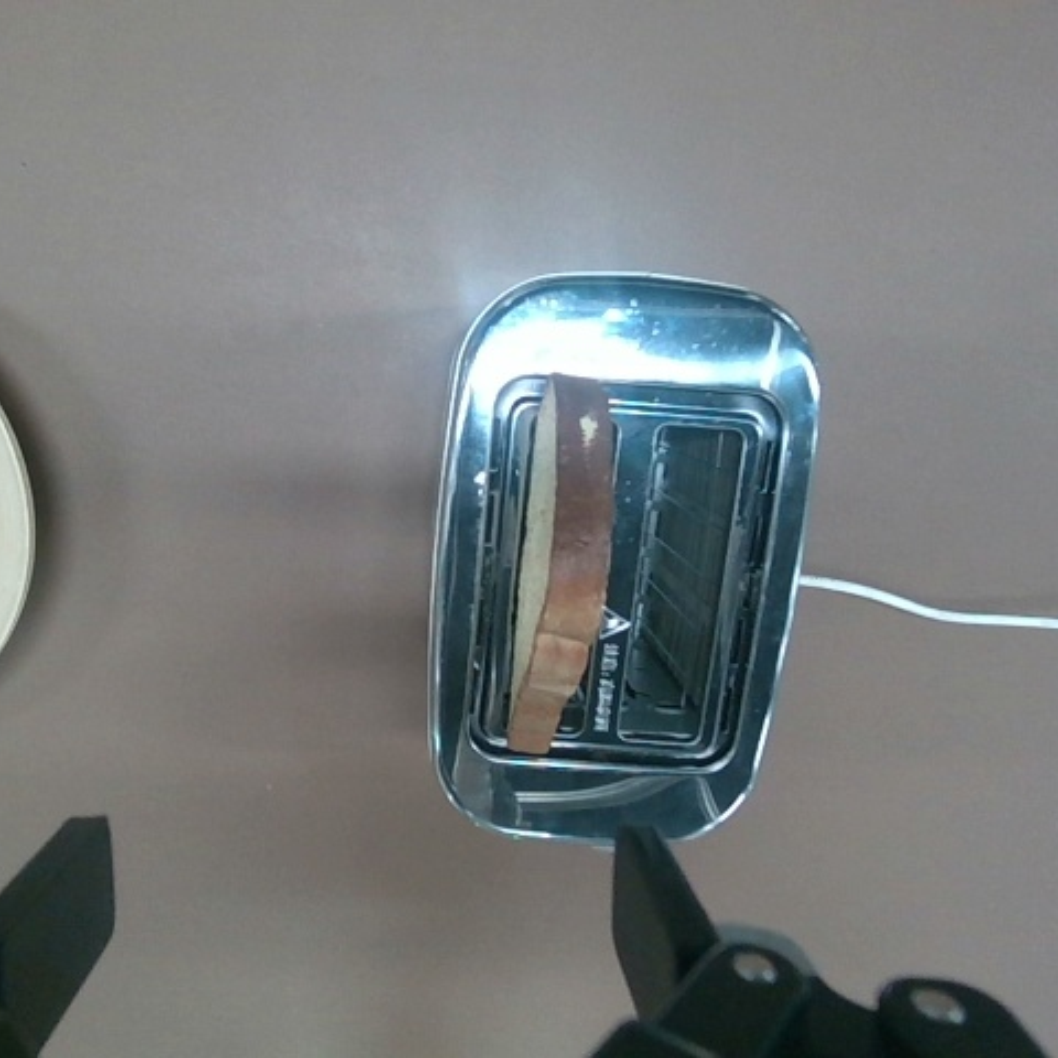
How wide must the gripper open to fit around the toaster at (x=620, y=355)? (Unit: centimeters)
I'd estimate 15.6 cm.
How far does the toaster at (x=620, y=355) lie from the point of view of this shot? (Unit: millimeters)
That's 341 mm.
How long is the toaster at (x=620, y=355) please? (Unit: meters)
Maybe 0.246 m.
